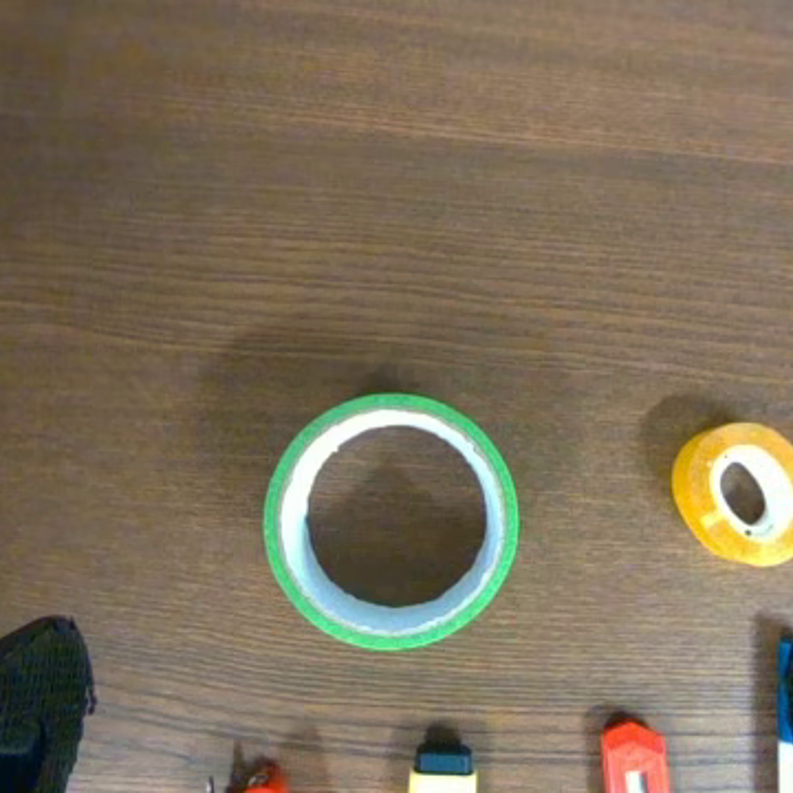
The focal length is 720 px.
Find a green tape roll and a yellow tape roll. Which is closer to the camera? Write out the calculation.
Green tape roll: at (373, 626), depth ≈ 25.0 cm
Yellow tape roll: at (761, 542), depth ≈ 28.6 cm
Depths: 25.0 < 28.6
Answer: green tape roll
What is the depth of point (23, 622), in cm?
29.3
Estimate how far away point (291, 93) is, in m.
0.330
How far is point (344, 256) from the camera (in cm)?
31.9
